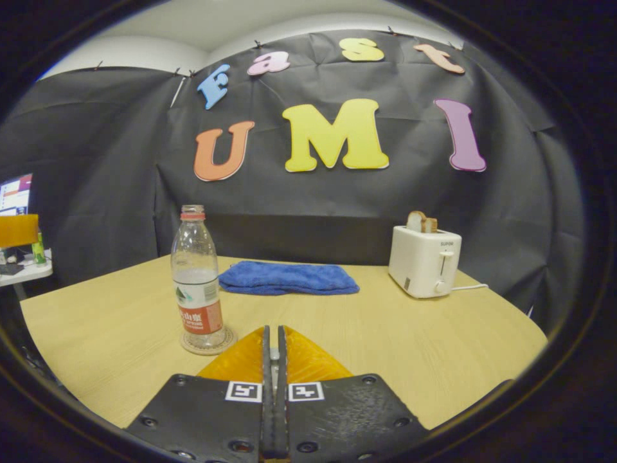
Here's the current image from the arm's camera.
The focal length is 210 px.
From the camera's point of view, which is nearer: pixel [197, 220] or pixel [278, 94]?
=> Pixel [197, 220].
Estimate how far pixel [91, 210] lies from pixel [277, 285] in the physical scene. I need it in centimetres. Round it.
=> About 105 cm.
Who's closer to the camera, pixel [361, 298] or pixel [91, 210]?
=> Pixel [361, 298].
does pixel [191, 310] sit further than 41 cm away from the lens
Yes or no?
=> No.
